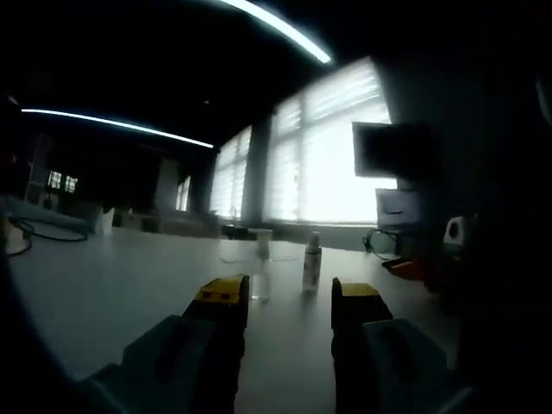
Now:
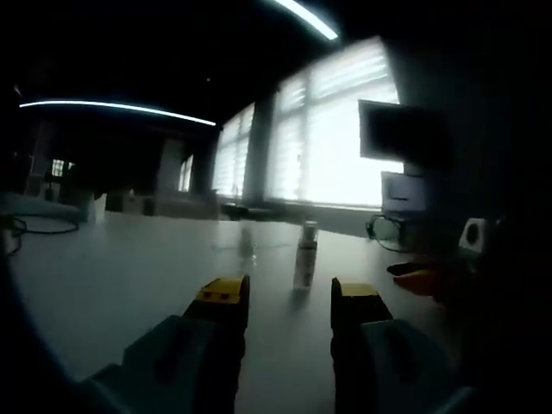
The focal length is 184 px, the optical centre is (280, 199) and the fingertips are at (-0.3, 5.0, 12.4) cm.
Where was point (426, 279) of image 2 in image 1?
[417, 266]
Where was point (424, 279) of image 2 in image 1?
[415, 267]
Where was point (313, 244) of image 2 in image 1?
[319, 250]
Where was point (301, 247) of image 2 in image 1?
[308, 252]
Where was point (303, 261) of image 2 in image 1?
[310, 265]
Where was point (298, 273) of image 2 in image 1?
[306, 277]
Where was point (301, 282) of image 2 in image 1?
[309, 284]
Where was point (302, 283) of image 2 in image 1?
[310, 284]
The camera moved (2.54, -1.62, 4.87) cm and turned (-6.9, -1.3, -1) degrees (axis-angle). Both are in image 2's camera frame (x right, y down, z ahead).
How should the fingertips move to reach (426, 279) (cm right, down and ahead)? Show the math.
Match in image 1: (417, 266)
Lens distortion: too large to triangulate
Depth ≈ 14.0 cm
Right of the camera ≈ 16.1 cm
Down from the camera ≈ 8.7 cm
Offset = (right, down, depth) − fingertips = (16.1, 8.7, 14.0) − (-0.3, 5.0, 12.4) = (16.4, 3.7, 1.6) cm
Between the fingers? no
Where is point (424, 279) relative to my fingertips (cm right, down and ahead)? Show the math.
Match in image 1: (415, 267)
Lens distortion: too large to triangulate
Depth ≈ 14.1 cm
Right of the camera ≈ 15.9 cm
Down from the camera ≈ 8.9 cm
Offset = (right, down, depth) − fingertips = (15.9, 8.9, 14.1) − (-0.3, 5.0, 12.4) = (16.2, 3.9, 1.7) cm
Between the fingers? no
